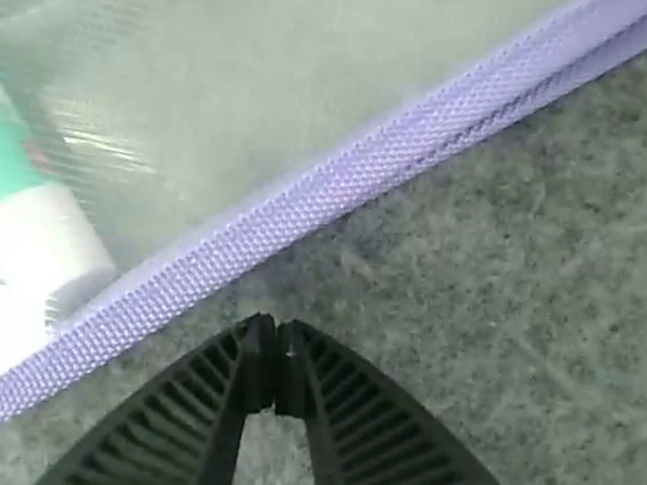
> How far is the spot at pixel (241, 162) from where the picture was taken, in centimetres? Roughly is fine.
14 centimetres
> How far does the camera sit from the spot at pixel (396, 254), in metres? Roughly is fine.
0.14 metres
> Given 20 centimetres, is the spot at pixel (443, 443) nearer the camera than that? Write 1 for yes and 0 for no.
1
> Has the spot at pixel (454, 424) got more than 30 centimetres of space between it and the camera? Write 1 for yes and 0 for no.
0
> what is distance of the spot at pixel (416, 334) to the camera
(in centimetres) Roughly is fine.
14 centimetres
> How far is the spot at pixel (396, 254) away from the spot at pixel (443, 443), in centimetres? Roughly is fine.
5 centimetres
